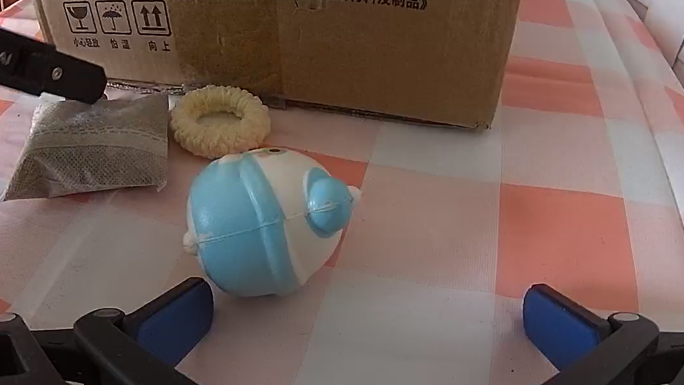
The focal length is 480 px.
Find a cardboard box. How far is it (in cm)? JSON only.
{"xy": [355, 30], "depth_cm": 18.8}
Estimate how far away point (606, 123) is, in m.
0.223
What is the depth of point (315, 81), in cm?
20.9
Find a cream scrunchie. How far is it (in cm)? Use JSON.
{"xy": [208, 141], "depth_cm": 18.9}
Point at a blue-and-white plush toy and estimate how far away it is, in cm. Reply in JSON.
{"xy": [269, 214], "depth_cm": 12.6}
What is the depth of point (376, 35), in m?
0.188
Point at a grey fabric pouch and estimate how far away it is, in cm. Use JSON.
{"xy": [111, 144], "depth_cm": 16.9}
